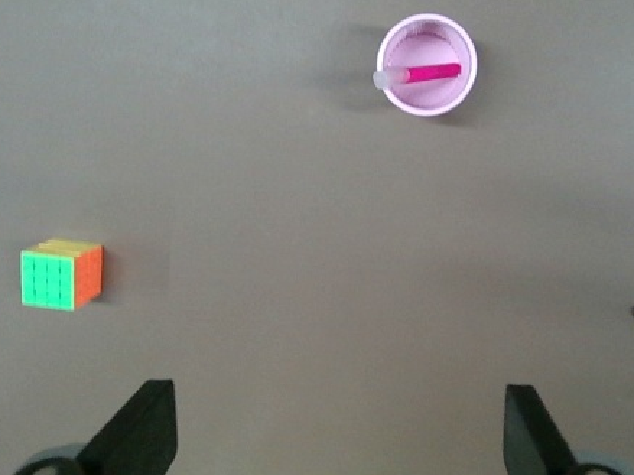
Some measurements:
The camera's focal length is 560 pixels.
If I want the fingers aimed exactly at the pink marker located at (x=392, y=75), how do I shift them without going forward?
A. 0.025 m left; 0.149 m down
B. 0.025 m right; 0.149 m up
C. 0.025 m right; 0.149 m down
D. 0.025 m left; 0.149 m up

B.

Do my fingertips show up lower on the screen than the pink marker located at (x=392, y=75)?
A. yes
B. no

A.

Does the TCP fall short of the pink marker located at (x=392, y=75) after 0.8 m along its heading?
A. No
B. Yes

A.

